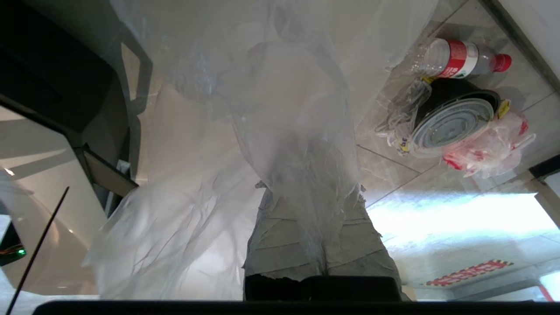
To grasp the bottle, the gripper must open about 6 cm.
